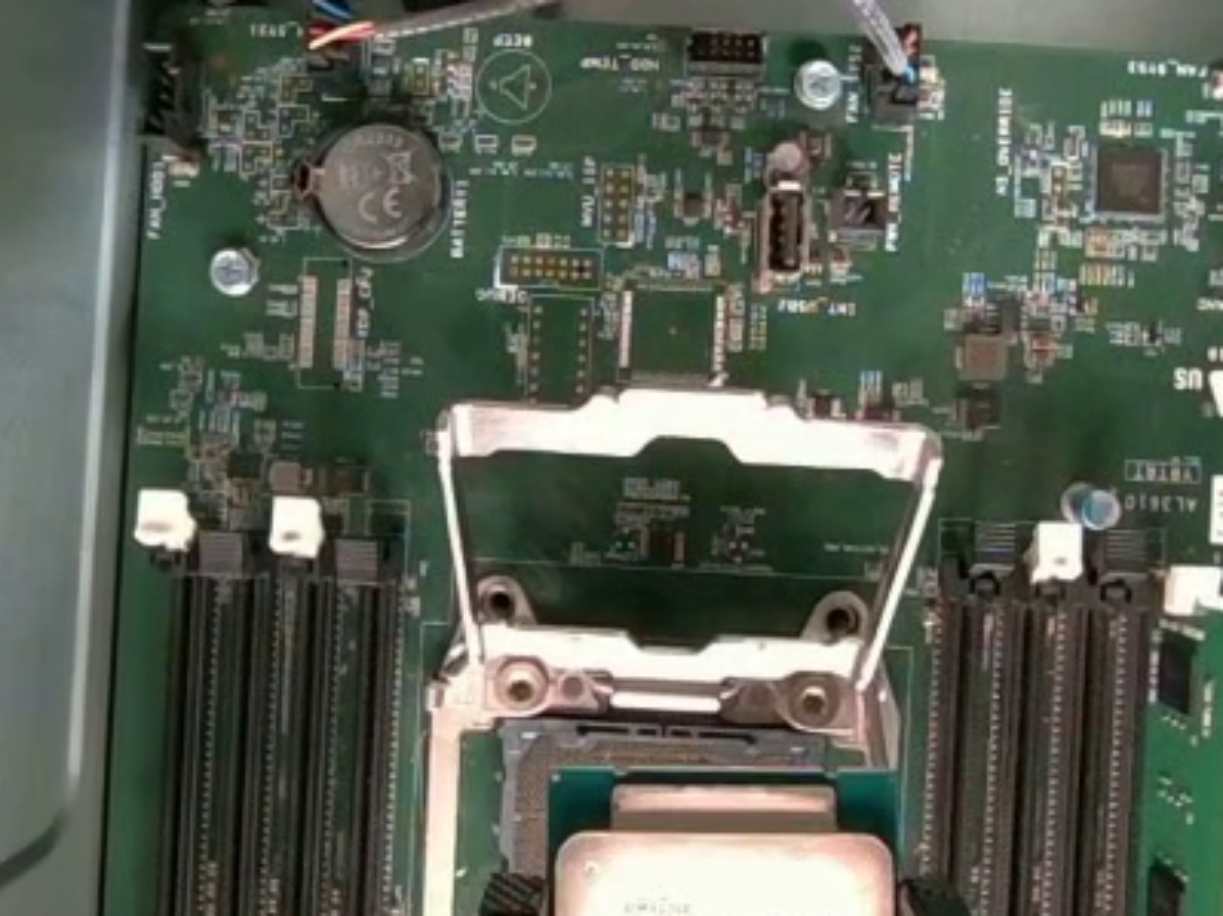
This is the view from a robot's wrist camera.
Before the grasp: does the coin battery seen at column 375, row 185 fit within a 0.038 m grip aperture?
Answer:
yes
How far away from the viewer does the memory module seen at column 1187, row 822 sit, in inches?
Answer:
Looks like 6.9 in.
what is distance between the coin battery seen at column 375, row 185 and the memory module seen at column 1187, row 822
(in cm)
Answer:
It's about 15.7 cm.
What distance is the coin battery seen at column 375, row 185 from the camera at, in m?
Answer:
Maybe 0.194 m.
